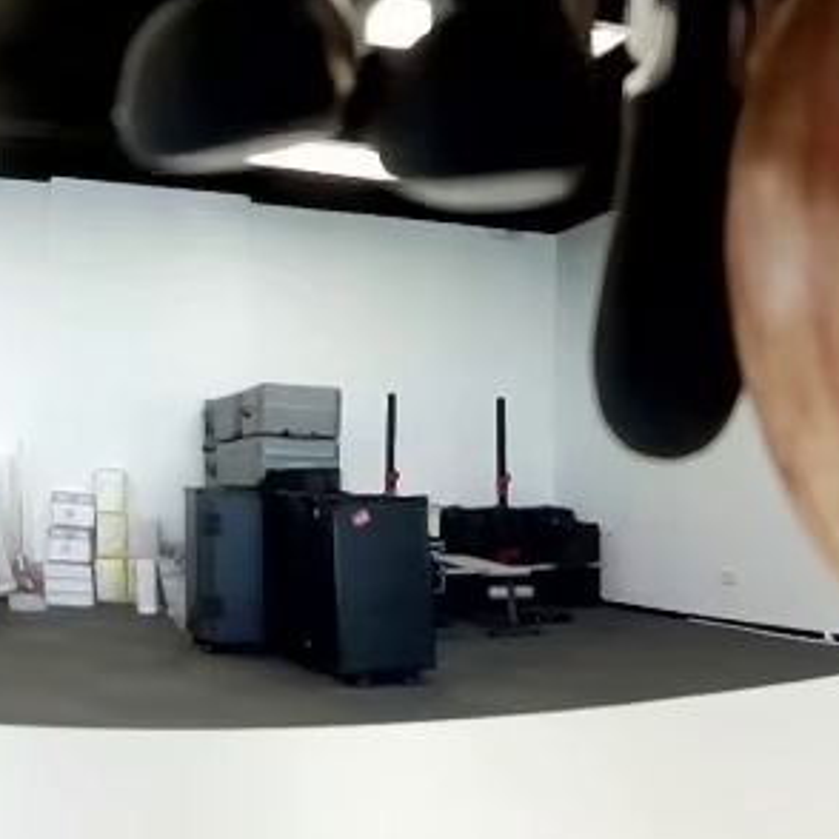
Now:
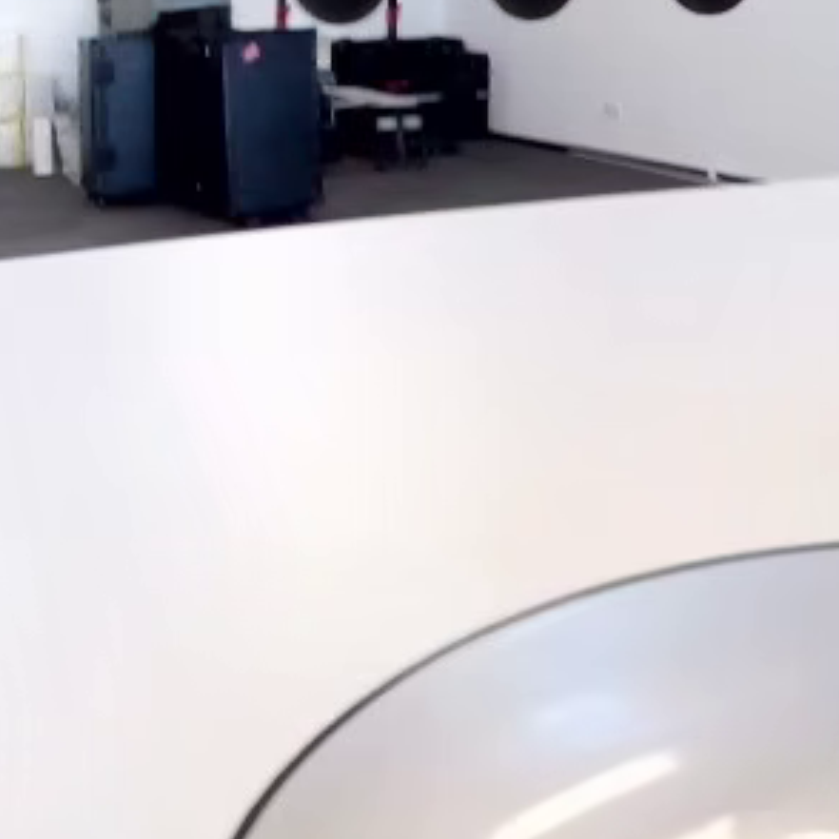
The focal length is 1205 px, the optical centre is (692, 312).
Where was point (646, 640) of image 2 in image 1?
out of view
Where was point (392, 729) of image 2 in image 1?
out of view
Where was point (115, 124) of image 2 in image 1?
[222, 575]
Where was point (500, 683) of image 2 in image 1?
out of view
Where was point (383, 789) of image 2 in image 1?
out of view
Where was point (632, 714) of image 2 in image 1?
out of view
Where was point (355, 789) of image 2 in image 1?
out of view
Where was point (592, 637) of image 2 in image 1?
out of view
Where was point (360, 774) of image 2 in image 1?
out of view
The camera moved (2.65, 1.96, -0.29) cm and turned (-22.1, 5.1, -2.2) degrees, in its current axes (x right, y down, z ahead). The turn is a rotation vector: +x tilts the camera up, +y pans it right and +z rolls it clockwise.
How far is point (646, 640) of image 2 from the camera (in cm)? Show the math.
In image 1: out of view, so can't triangulate
Estimated depth ≈ 17.5 cm
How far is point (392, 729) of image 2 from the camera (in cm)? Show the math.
In image 1: out of view, so can't triangulate
Estimated depth ≈ 14.7 cm
